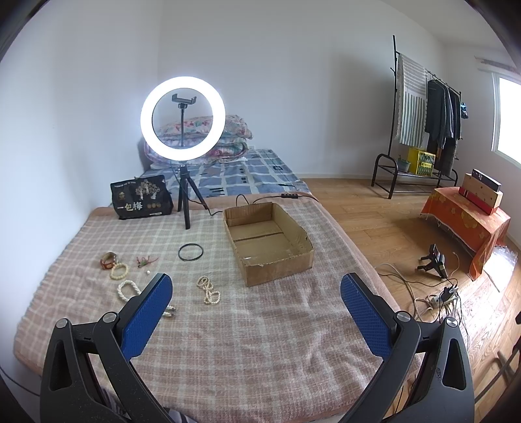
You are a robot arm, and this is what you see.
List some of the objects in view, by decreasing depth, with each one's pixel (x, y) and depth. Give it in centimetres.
yellow box: [422, 162], 151.9 cm
black snack bag: [136, 197], 63.6 cm
cardboard box: [268, 245], 53.2 cm
ring light: [216, 103], 48.3 cm
brown bracelet: [109, 260], 45.5 cm

